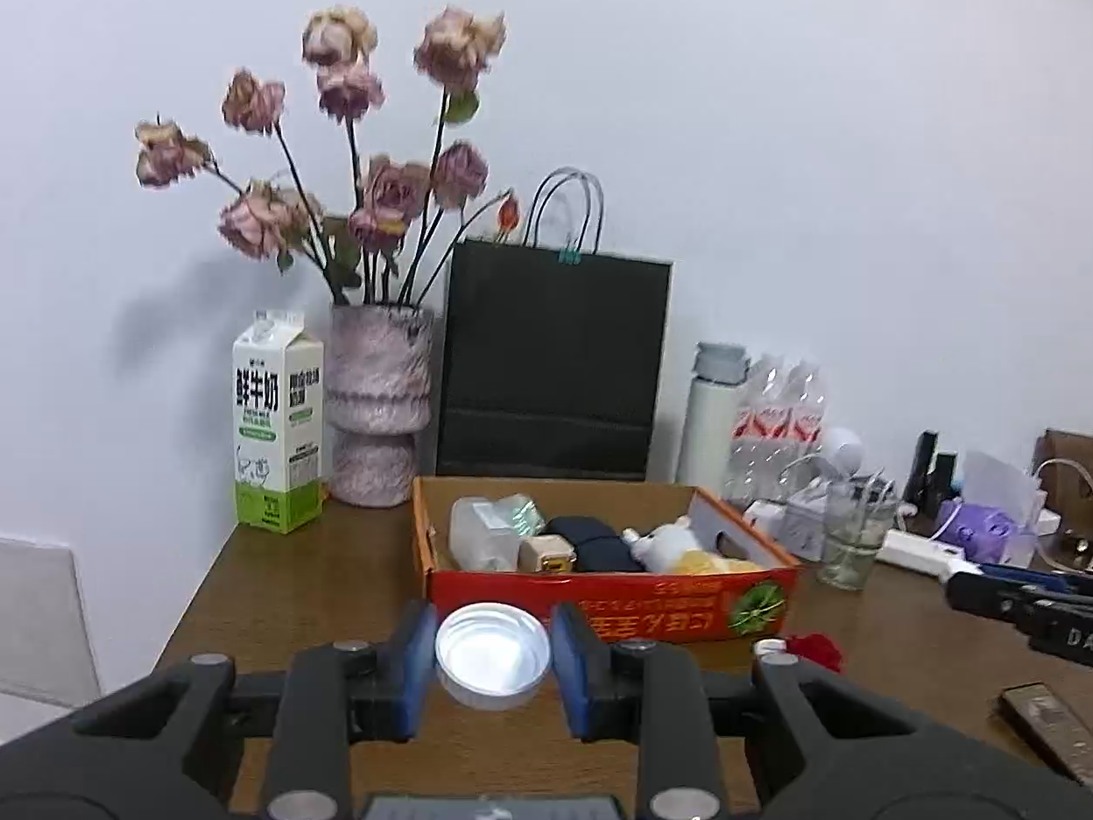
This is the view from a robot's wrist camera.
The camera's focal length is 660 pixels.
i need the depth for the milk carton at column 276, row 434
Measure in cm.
63.1 cm.
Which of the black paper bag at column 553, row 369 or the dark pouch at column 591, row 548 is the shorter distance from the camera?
The dark pouch.
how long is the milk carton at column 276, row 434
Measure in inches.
9.0 in.
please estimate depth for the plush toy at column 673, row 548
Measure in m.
0.560 m.
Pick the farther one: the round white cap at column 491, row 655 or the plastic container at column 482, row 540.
The plastic container.
